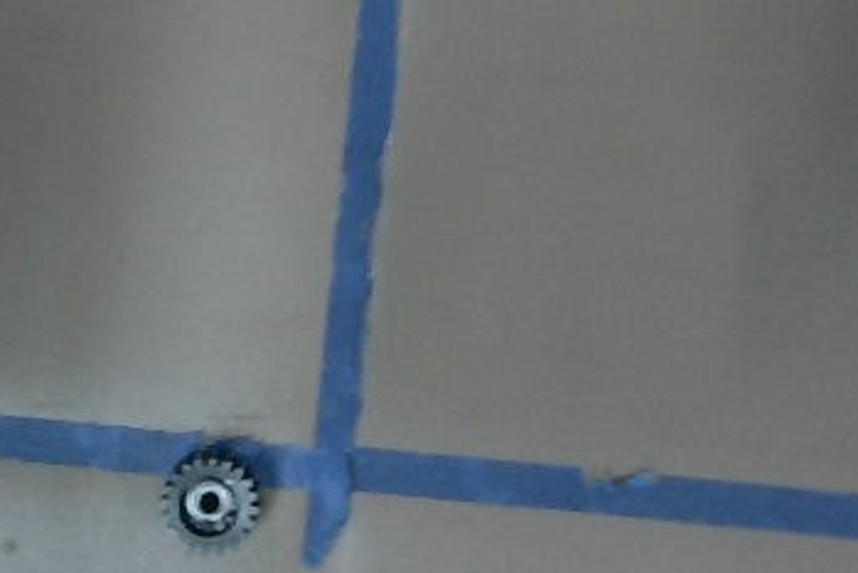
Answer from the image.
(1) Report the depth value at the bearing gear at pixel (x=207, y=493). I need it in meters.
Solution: Depth: 0.25m.
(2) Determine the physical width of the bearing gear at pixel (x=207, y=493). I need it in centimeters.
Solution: About 2cm, judging by the image.
